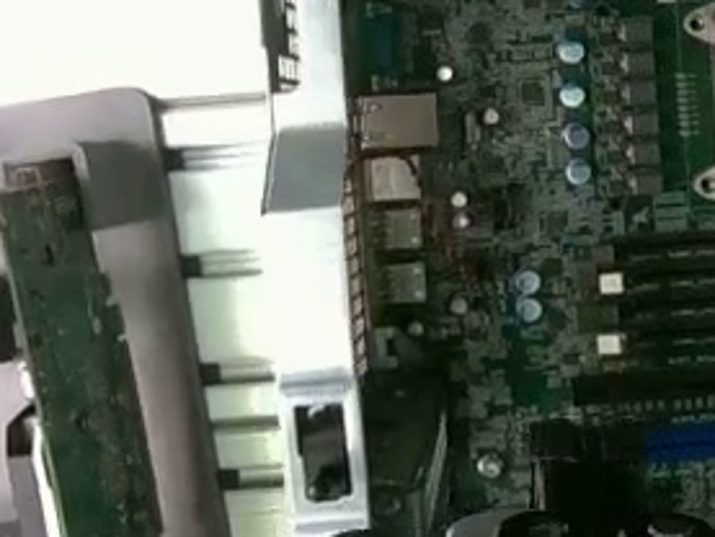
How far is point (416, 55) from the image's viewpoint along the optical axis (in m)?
0.349

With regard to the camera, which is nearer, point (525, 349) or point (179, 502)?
point (525, 349)

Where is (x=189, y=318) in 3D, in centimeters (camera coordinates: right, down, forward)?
(-6.0, 1.7, 39.3)

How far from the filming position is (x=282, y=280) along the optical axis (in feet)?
0.689

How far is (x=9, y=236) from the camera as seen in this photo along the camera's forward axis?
1.004 ft

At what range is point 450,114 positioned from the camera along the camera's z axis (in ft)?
1.149

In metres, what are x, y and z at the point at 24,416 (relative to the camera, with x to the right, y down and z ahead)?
(-0.097, 0.043, 0.327)

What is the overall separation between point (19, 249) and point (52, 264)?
1.6 cm

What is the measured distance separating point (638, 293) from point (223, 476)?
0.169 m

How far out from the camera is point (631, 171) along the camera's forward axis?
1.120 ft

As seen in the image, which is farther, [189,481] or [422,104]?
[189,481]

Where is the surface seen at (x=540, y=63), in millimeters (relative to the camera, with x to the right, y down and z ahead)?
(63, -71, 342)

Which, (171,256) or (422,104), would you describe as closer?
(422,104)

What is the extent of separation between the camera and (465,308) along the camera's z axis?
13.90 inches

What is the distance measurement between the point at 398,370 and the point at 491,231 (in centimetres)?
5.7

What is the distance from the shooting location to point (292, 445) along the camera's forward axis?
216 mm

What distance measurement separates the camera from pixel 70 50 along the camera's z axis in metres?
0.387

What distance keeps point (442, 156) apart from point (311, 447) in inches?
6.34

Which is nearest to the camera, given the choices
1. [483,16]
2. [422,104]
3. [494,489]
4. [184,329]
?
[422,104]

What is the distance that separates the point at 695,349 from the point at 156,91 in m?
0.216

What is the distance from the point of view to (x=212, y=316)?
39.2cm

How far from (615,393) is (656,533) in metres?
0.247

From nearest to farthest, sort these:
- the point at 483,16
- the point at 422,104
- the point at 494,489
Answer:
the point at 422,104 < the point at 483,16 < the point at 494,489
